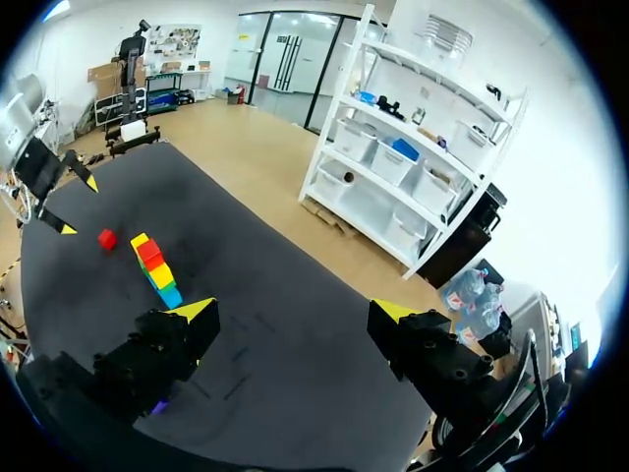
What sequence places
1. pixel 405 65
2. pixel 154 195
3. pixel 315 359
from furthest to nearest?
1. pixel 405 65
2. pixel 154 195
3. pixel 315 359

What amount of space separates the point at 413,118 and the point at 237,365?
4.888ft

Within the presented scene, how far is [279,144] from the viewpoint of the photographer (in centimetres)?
257.0

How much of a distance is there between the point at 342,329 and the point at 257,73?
4.33 meters

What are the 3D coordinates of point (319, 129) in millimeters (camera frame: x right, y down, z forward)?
(323, -1673, 3208)

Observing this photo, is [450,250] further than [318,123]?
No

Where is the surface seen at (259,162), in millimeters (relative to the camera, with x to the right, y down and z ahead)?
(-436, -708, 2124)

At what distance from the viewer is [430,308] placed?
1.34m

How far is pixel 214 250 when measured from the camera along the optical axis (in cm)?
40.1

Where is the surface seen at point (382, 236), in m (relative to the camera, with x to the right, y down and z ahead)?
(0.636, 0.059, 1.527)

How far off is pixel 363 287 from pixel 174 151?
1.34 meters

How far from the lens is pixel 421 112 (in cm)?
101.5

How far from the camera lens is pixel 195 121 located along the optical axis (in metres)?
2.52

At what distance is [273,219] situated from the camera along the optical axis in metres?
1.59

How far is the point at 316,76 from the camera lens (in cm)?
267.3

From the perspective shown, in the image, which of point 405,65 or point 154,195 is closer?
point 154,195

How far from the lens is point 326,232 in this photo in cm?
164.0

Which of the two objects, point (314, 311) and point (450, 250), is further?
point (450, 250)

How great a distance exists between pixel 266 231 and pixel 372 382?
393mm

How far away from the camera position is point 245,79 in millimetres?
3306

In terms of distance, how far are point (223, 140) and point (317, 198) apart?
1510 millimetres

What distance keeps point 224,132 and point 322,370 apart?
9.414 ft

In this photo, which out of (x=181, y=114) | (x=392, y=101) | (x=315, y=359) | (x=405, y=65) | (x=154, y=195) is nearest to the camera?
(x=315, y=359)
